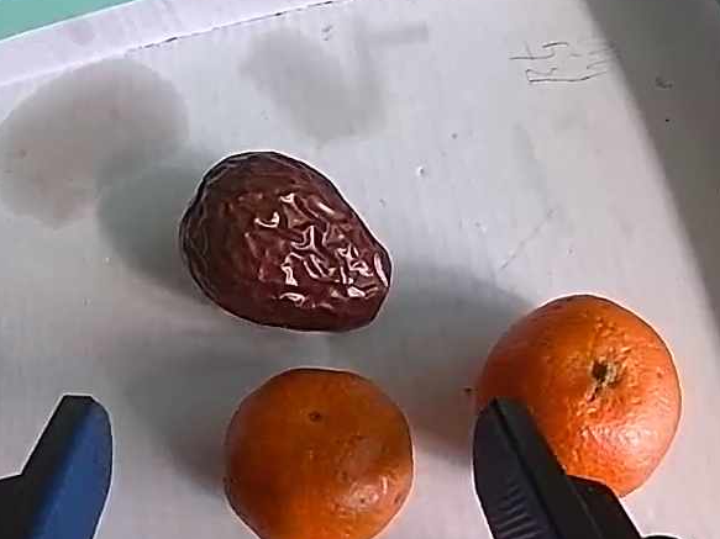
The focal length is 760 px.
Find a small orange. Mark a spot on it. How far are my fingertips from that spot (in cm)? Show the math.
Where the fingertips would meet: at (292, 426), depth: about 12.9 cm
Small orange: at (321, 452), depth: about 12.7 cm
Forward = object depth - fingertip depth = 12.7 - 12.9 = -0.2 cm
Right of the fingertips: about 0.5 cm
Down from the fingertips: about 0.4 cm
Total distance = sqrt(forward^2 + right^2 + down^2) = sqrt((-0.2)^2 + 0.5^2 + 0.4^2) = 0.7 cm
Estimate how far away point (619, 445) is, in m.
0.117
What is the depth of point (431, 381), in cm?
15.7
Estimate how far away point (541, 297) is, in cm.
16.0
